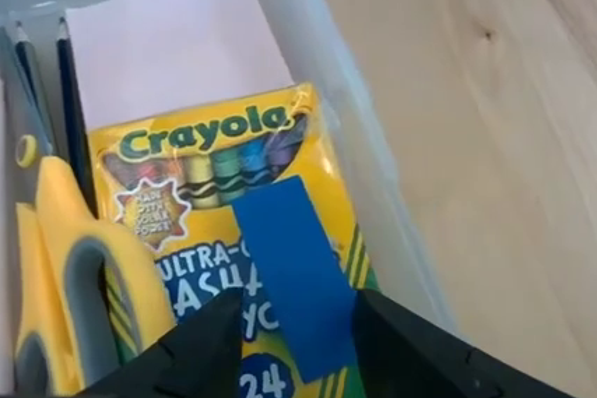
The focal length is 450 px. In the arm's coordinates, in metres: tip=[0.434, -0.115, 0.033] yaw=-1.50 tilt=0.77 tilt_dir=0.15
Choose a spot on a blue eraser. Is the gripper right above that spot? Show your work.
Blue eraser: pixel (294, 279)
Going straight down, the gripper lands at: (300, 312)
Error right in the image ≈ -0.001 m
Error up in the image ≈ 0.005 m
Image right, in the arm's axes = (cos(yaw), sin(yaw)) = (cos(-1.50), sin(-1.50)) = (0.071, -0.997)
Image up, in the arm's axes = (-sin(yaw), cos(yaw)) = (0.997, 0.071)
Move = error right × image right + error up × image up = -0.001 × (0.071, -0.997) + 0.005 × (0.997, 0.071) = (0.005, 0.001) m
Goal = tip + move = (0.434, -0.115) + (0.005, 0.001) = (0.439, -0.114) m
Distance to move = √(0.005² + 0.001²) = 0.005 m
Lined up (within 0.02 m)? 0.005 < 0.02, so yes
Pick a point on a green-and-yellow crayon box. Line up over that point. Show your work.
Green-and-yellow crayon box: pixel (185, 159)
Going straight down, the gripper lands at: (300, 312)
Error right in the image ≈ -0.027 m
Error up in the image ≈ 0.038 m
Image right, in the arm's axes = (cos(yaw), sin(yaw)) = (cos(-1.50), sin(-1.50)) = (0.071, -0.997)
Image up, in the arm's axes = (-sin(yaw), cos(yaw)) = (0.997, 0.071)
Move = error right × image right + error up × image up = -0.027 × (0.071, -0.997) + 0.038 × (0.997, 0.071) = (0.036, 0.030) m
Goal = tip + move = (0.434, -0.115) + (0.036, 0.030) = (0.470, -0.085) m
Distance to move = √(0.036² + 0.030²) = 0.047 m
Lined up before the move (within 0.02 m)? 0.047 ≥ 0.02, so no
